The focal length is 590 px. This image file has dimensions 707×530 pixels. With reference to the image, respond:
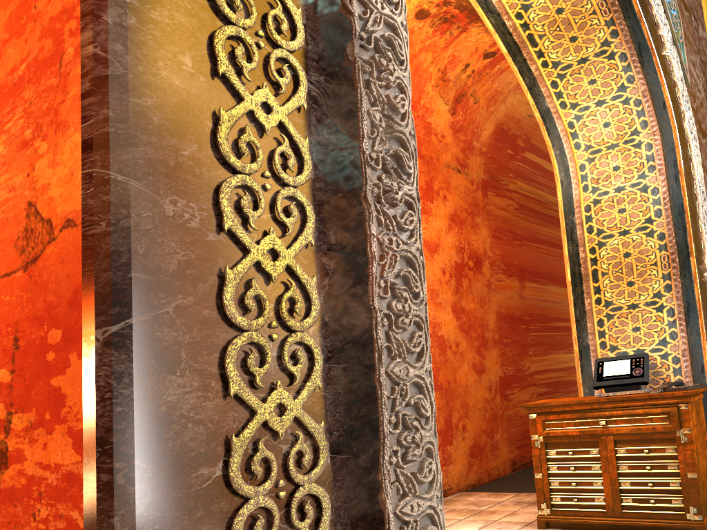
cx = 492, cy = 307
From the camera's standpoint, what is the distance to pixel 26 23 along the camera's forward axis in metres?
1.24

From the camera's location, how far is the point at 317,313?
1391 millimetres

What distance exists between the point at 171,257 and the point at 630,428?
3.91 meters

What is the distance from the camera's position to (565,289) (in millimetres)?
10152

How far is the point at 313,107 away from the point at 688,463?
148 inches

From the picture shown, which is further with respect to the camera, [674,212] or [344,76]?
[674,212]

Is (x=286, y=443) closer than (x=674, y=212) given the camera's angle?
Yes

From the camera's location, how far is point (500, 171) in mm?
8777

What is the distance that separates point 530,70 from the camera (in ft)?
16.4

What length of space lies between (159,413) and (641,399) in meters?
3.85

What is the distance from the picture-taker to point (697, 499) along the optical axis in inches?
167

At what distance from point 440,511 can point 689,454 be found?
10.5 feet

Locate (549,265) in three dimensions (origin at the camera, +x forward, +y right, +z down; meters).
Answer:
(9.76, 0.88, -0.69)

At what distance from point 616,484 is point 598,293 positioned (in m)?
1.62

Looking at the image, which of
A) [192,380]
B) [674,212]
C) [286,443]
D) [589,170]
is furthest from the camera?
[589,170]

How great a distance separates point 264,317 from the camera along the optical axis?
4.16 feet

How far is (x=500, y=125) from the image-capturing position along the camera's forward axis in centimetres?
840

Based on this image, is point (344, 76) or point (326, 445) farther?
point (344, 76)

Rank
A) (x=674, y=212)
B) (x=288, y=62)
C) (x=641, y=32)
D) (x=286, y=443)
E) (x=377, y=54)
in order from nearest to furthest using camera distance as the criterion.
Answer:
(x=286, y=443) < (x=288, y=62) < (x=377, y=54) < (x=641, y=32) < (x=674, y=212)

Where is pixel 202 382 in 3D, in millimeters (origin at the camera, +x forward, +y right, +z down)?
(1145, -567, 147)

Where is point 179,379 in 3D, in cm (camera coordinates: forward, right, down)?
(111, -59, 14)

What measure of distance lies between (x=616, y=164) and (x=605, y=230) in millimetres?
578

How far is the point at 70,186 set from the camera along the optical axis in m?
1.09
